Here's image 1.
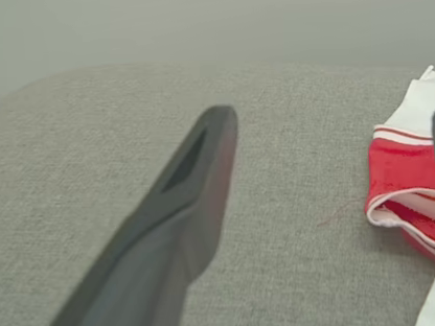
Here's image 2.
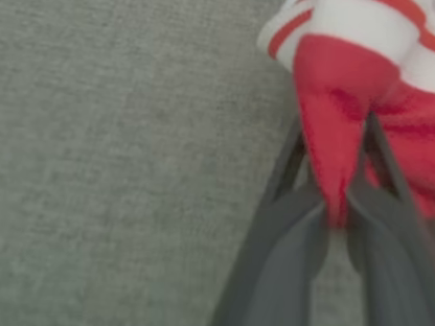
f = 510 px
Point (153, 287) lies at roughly 5.0 inches from the camera.
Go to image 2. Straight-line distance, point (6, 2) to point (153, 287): 4.0 inches.
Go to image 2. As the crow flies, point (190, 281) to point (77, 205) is 1.3 inches.
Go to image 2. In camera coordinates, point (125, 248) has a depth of 5.1 inches.
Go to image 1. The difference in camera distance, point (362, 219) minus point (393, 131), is -1.6 inches.
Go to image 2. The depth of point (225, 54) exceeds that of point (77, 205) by 0.9 inches.
